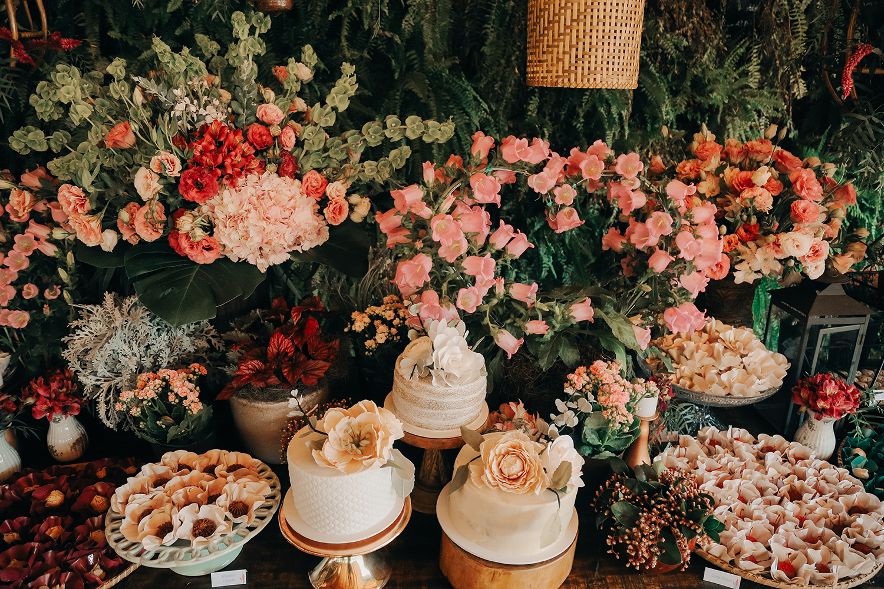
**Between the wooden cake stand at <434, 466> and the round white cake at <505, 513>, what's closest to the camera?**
the round white cake

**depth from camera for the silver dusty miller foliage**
1112 millimetres

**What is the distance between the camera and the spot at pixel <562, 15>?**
932 millimetres

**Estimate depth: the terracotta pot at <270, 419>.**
1097 millimetres

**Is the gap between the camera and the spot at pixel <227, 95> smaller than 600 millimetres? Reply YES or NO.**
NO

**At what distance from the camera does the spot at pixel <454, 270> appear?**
916 millimetres

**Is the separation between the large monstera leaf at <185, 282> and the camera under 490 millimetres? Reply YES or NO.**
NO

